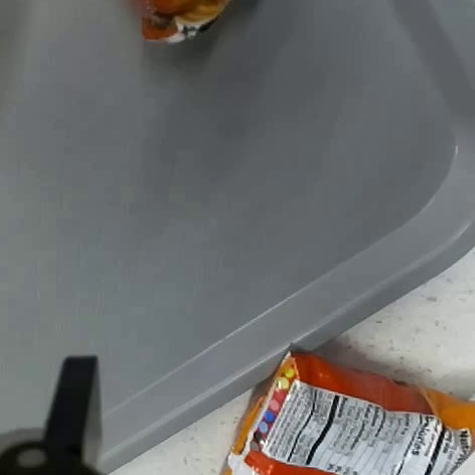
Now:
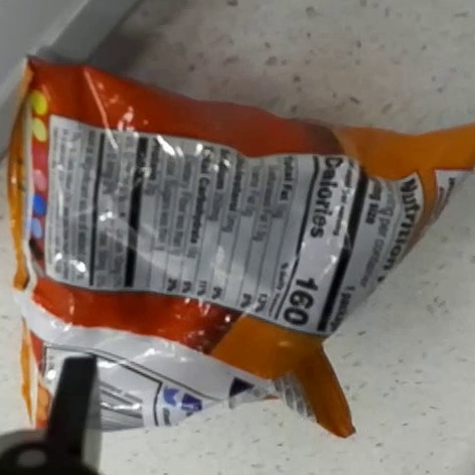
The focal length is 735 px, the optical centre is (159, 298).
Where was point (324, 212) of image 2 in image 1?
[421, 443]
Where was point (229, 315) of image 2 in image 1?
out of view
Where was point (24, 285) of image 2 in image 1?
[239, 452]
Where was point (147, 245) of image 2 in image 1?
[324, 446]
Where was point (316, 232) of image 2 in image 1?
[415, 452]
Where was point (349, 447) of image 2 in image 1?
out of view
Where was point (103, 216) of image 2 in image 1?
[306, 429]
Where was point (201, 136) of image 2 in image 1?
[365, 398]
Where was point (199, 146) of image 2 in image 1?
[365, 404]
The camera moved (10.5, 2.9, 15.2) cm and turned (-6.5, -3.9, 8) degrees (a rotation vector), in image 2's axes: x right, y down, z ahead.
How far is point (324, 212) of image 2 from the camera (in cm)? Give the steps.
In image 1: (421, 443)
Lens distortion: small
Corrected for the turn = (421, 443) rotated by (6.5, 3.9, -8) degrees = (487, 319)
Disparity in x = 487 - 324 = 163 px
Pixels from centre = 487 - 159 = 328 px
Depth = (focal length · move right - pixels from centre · move ahead) / disparity = (735 · 10.5 - 328 · 15.2) / 163 = (7717.5 - 4985.6) / 163 = 2731.9 / 163 = 16.8 cm
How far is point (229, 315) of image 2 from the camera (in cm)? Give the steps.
In image 1: out of view, so can't triangulate
Estimated depth ≈ 18.3 cm
